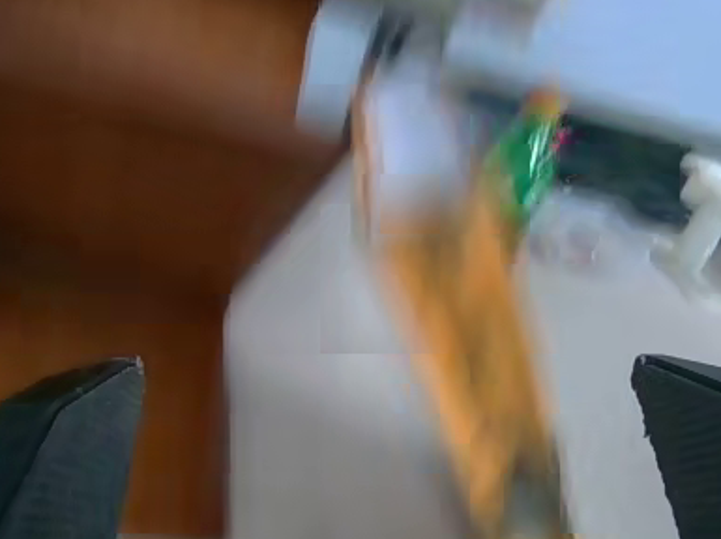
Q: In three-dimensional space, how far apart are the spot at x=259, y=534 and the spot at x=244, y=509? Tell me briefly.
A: Somewhere around 1.5 cm.
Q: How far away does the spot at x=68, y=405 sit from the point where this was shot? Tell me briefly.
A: About 7.5 cm from the camera.
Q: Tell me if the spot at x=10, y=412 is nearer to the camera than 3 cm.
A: No
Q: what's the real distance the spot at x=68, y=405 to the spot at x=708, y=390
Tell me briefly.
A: About 7.1 cm, straight-line.
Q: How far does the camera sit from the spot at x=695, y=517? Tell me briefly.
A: It's roughly 8.8 cm from the lens.
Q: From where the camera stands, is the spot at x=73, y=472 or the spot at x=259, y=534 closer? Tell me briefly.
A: The spot at x=73, y=472, it seems.
